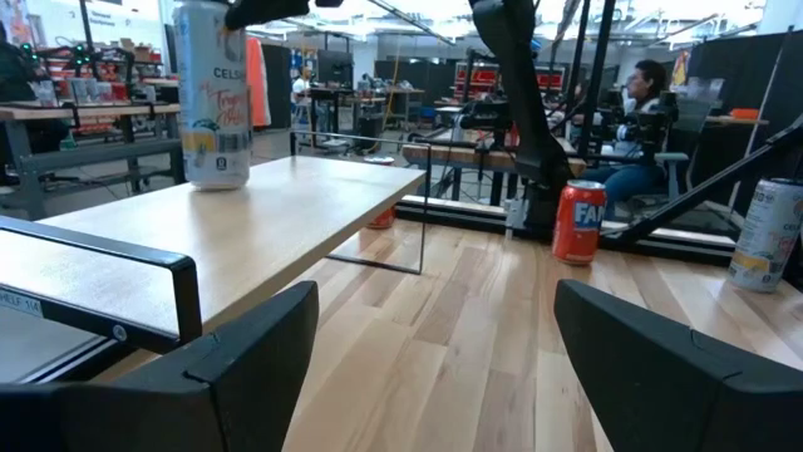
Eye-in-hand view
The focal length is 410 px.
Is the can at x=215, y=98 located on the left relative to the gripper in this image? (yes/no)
Yes.
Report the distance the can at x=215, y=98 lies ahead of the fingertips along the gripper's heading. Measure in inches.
10.0 inches.
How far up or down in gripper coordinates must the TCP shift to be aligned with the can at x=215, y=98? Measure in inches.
1.7 inches up.
